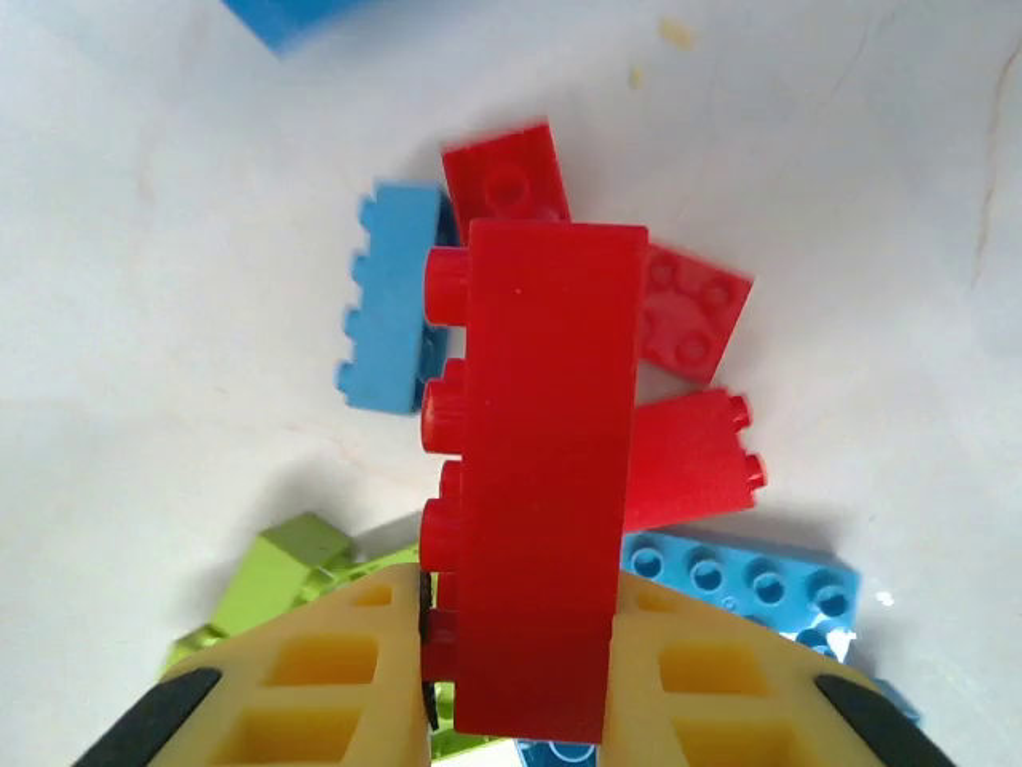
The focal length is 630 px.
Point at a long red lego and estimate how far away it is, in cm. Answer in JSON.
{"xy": [534, 411], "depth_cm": 6.9}
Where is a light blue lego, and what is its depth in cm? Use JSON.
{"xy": [400, 352], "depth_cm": 17.2}
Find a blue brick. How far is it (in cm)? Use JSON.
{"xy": [796, 592], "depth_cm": 16.7}
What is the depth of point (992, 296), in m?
0.177
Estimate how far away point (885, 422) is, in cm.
18.1
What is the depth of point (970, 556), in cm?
17.8
